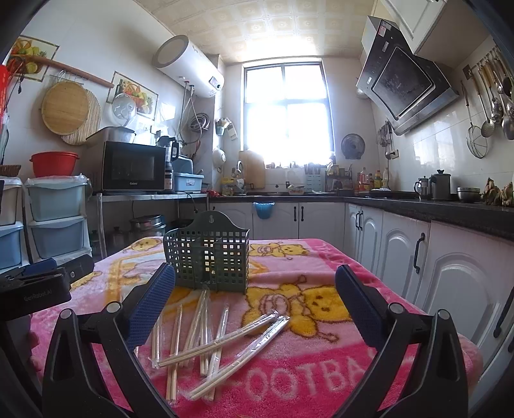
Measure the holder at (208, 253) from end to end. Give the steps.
Real span ~ 17.1 cm
Edge pixels: (202, 287), (210, 210)
Span in pixels = sqrt((210 - 202)**2 + (287 - 210)**2) = 77 px
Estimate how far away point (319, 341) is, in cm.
21.6
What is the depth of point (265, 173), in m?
2.316
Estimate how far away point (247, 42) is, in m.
1.817
